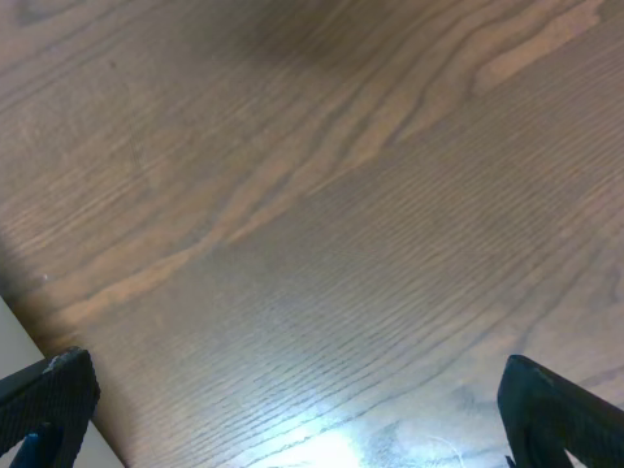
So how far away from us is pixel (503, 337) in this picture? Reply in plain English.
31.8 cm, roughly.
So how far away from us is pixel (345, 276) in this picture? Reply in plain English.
32.5 cm, roughly.
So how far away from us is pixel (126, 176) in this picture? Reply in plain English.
33.6 cm, roughly.
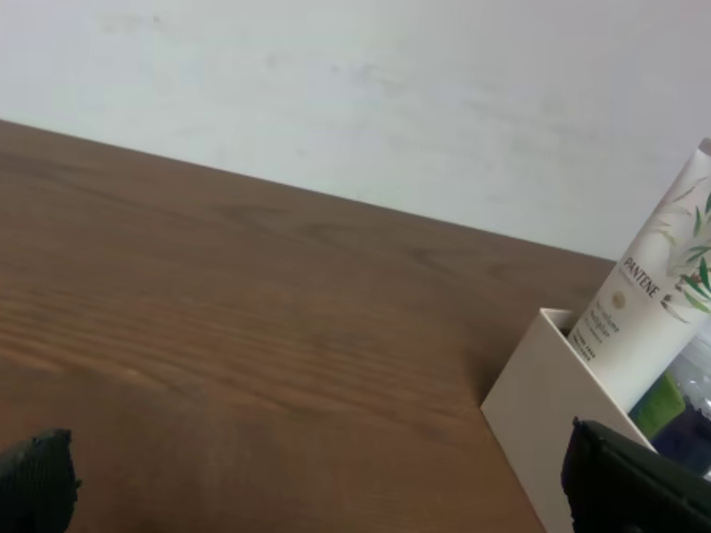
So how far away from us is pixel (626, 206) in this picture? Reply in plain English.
66.2 cm, roughly.
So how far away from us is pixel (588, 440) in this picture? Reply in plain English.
9.2 cm, roughly.
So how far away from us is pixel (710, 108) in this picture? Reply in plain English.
60.6 cm, roughly.
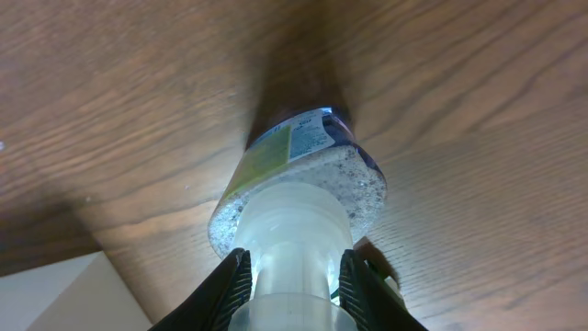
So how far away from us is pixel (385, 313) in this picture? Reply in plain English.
6.0 cm, roughly.
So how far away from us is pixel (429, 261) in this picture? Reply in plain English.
25.1 cm, roughly.
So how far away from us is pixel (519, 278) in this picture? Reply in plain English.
25.5 cm, roughly.
